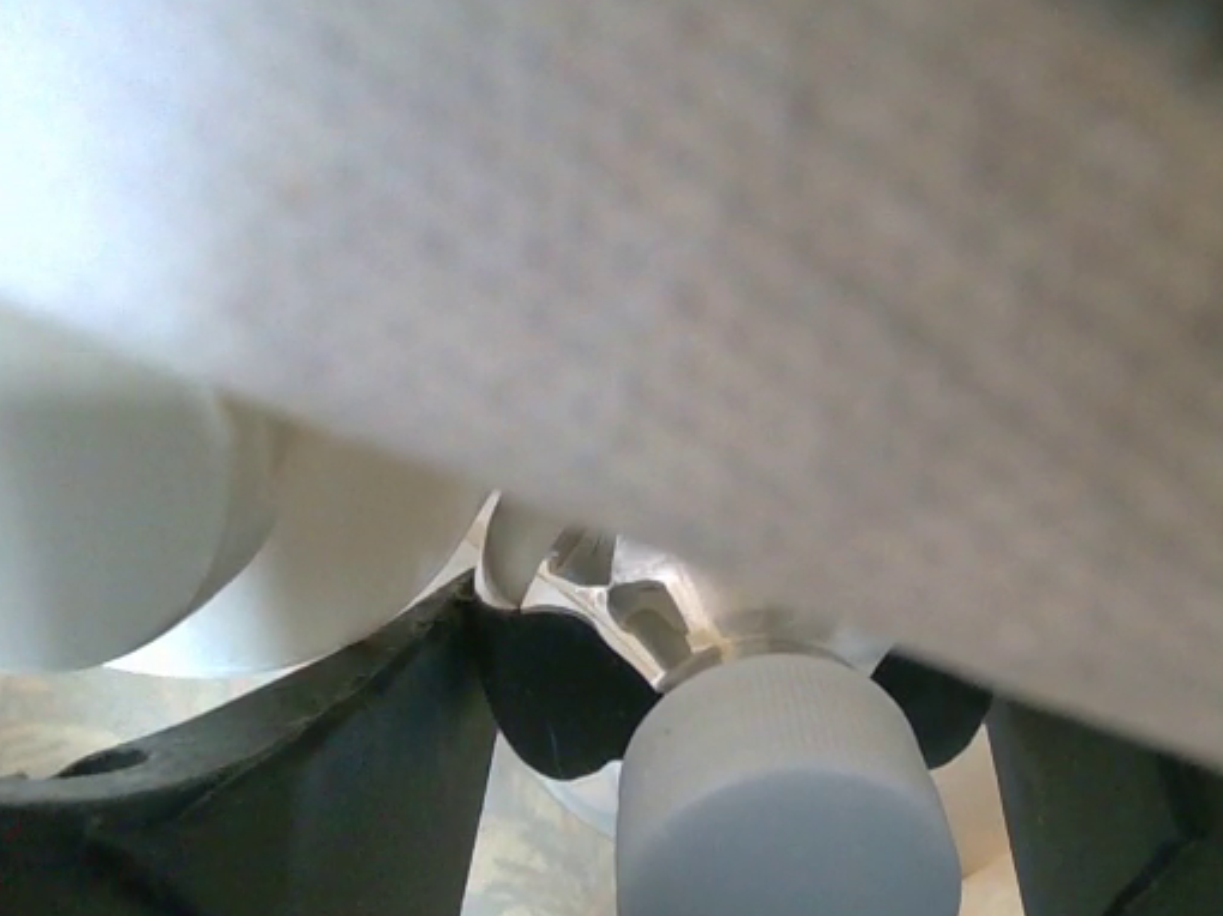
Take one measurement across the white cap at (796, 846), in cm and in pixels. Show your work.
True span ≈ 2.8 cm
Edge pixels: (617, 846), (953, 846)
Span in pixels = 953 − 617 = 336 px
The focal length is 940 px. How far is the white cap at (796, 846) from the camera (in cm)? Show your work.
Distance = focal length × true span / span in pixels = 940 × 2.8 / 336 = 7.8 cm
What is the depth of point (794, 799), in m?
0.075
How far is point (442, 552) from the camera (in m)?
0.107
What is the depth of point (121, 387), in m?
0.072
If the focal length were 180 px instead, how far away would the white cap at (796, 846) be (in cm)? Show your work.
Distance = focal length × true span / span in pixels = 180 × 2.8 / 336 = 1.5 cm
